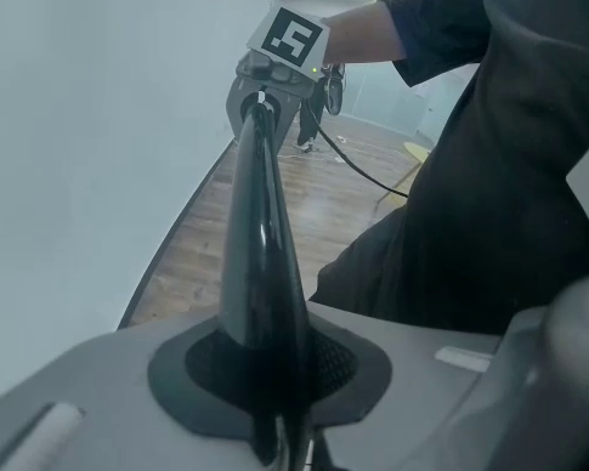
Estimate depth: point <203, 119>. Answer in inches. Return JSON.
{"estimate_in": 45.4}
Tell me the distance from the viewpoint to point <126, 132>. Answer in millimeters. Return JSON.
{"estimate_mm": 498}
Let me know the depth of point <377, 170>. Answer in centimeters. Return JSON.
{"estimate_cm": 250.7}
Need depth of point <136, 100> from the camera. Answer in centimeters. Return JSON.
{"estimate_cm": 47.8}
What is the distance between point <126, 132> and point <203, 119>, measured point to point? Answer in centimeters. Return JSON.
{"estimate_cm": 81.9}
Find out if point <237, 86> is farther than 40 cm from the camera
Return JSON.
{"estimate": false}
